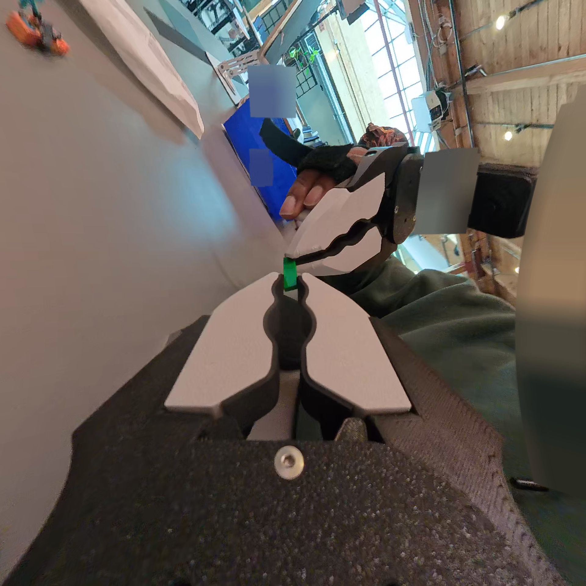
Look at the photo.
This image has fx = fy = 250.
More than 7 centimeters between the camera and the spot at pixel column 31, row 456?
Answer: yep
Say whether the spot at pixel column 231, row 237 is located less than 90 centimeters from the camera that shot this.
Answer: yep
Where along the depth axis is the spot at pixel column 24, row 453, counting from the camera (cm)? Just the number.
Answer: 11.1
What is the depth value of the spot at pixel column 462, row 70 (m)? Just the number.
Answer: 3.611
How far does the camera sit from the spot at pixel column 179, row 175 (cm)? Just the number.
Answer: 32.4
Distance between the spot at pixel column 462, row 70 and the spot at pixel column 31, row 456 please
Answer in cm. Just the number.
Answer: 550.1
